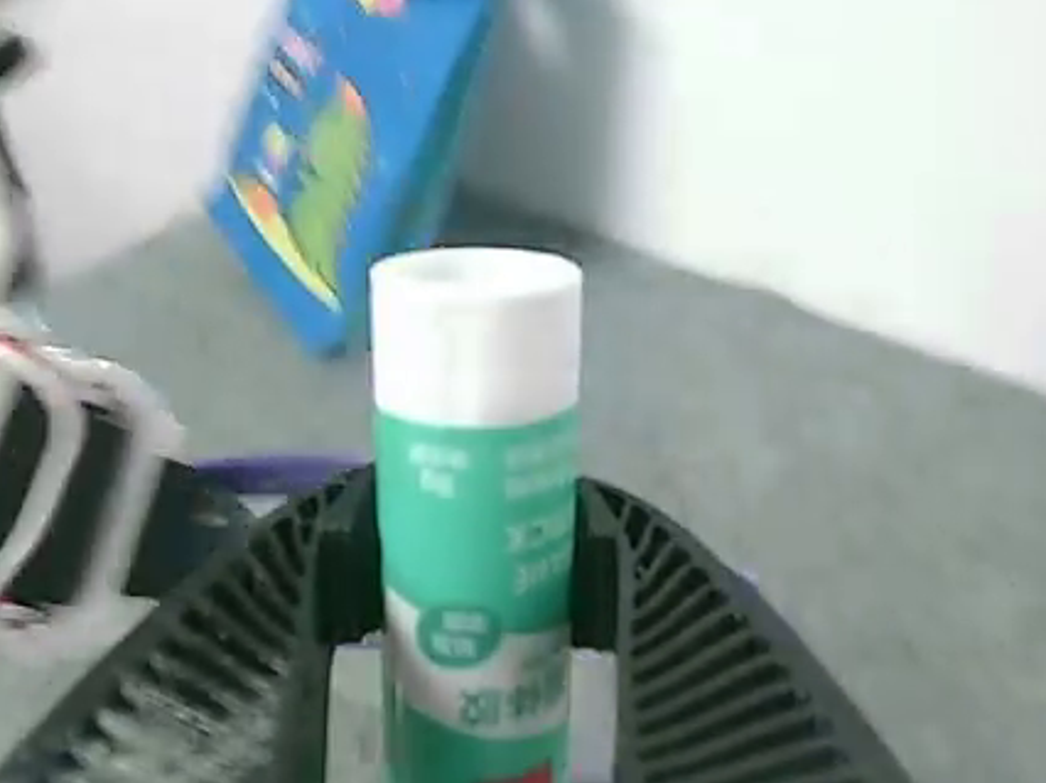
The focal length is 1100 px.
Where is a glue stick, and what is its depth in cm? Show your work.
Location: (477, 327)
Opposite edges: (384, 564), (570, 564)
Span in pixels = 570 - 384 = 186 px
True span: about 1.9 cm
Distance from the camera = focal length * true span / span in pixels = 1100 * 1.9 / 186 = 11.2 cm
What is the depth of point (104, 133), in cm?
107.5
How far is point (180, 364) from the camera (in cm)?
61.3
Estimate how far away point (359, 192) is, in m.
0.60
